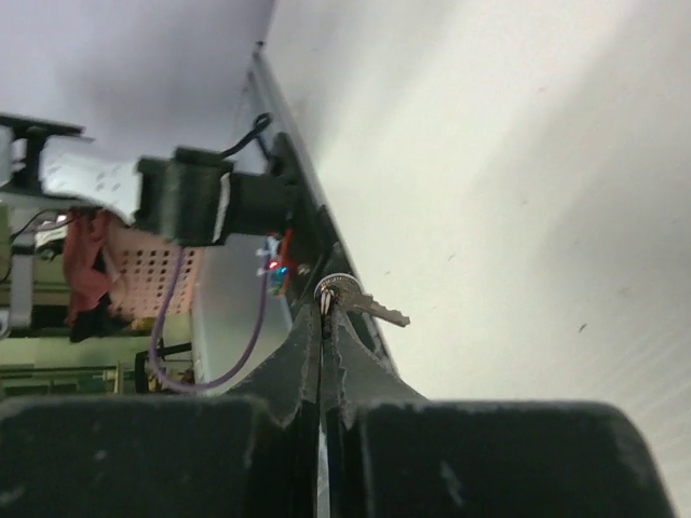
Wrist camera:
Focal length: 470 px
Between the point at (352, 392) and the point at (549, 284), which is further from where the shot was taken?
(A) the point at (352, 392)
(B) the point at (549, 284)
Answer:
B
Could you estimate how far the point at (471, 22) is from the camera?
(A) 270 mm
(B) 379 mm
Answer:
A
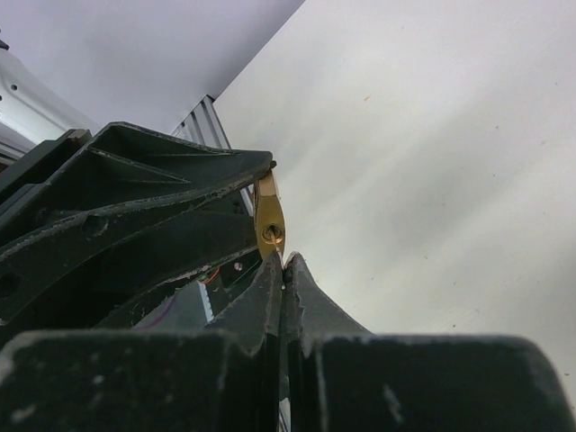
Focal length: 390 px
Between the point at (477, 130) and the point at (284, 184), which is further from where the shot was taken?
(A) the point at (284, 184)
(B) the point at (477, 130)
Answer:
A
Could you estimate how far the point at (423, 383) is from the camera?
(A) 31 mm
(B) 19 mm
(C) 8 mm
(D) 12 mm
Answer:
A
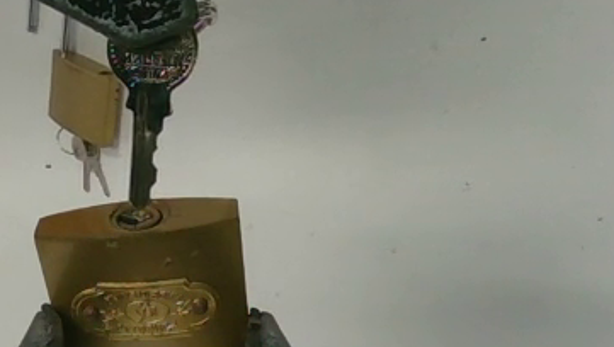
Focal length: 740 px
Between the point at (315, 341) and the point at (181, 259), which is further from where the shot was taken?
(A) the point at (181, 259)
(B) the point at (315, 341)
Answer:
B
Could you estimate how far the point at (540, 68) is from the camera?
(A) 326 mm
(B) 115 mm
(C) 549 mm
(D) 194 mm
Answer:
A
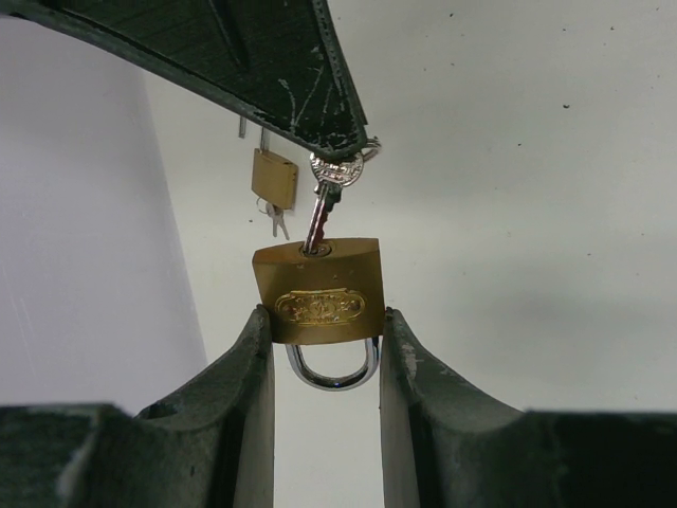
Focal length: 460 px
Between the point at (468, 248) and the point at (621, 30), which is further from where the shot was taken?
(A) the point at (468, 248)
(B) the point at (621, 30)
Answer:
A
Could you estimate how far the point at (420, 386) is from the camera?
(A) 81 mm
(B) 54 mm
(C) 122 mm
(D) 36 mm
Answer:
A
